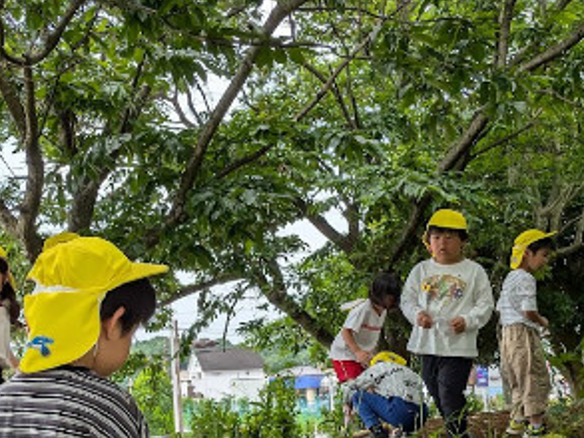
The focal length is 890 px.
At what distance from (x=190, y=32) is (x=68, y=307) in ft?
7.19

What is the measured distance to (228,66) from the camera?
4377mm

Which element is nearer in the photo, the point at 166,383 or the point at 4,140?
the point at 4,140

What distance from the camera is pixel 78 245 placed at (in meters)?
2.06

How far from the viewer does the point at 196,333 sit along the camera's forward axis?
9660 mm

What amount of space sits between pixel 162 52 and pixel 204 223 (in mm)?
1120

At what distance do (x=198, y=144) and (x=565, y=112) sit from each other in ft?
11.6

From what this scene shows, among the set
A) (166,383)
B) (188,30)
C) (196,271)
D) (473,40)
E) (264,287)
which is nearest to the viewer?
(188,30)

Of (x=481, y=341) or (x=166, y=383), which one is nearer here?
(x=166, y=383)

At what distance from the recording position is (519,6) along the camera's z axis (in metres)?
9.72

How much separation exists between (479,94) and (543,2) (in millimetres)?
4677

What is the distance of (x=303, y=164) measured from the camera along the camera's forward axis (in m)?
5.64

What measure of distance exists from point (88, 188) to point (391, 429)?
231 cm

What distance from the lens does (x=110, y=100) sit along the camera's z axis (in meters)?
5.13

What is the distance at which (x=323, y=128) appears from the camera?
5.44 metres

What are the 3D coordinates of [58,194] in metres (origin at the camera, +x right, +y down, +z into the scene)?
(-1.51, -0.16, 5.72)

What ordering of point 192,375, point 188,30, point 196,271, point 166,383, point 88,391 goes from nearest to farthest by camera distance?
point 88,391, point 188,30, point 196,271, point 166,383, point 192,375

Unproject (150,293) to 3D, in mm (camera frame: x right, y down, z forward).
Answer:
(-352, 185, 2189)

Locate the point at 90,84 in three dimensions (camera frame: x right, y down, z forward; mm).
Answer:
(-1153, -761, 5144)

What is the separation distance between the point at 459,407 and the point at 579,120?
327 cm

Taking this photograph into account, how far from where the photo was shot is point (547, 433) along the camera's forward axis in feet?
17.9

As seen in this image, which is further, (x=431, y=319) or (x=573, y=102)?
(x=573, y=102)

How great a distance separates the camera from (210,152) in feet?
18.3
